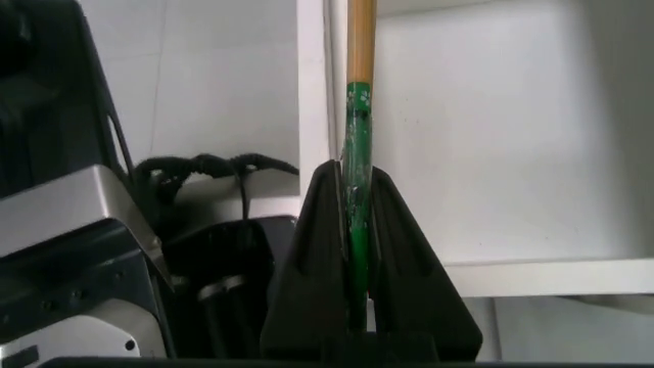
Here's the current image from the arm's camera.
Find the distance between pixel 121,261 and the camera.
0.299 meters.
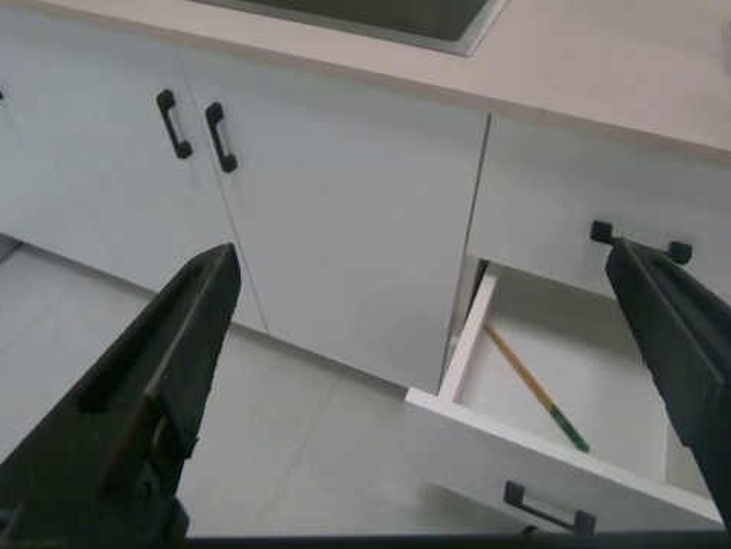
Find the distance between the drawer at pixel 466,349 and the camera.
0.630 meters.
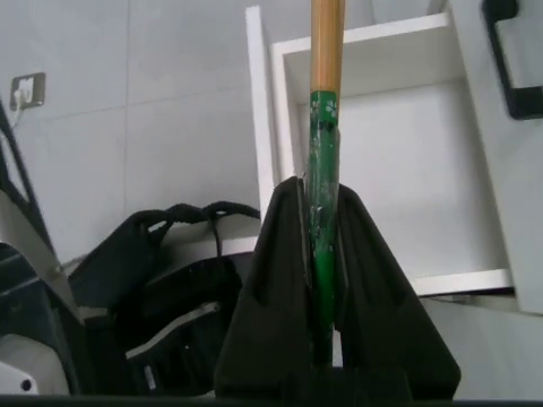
Find the distance between the bare drawer floor at pixel 402,158 and the camera.
0.566 meters.
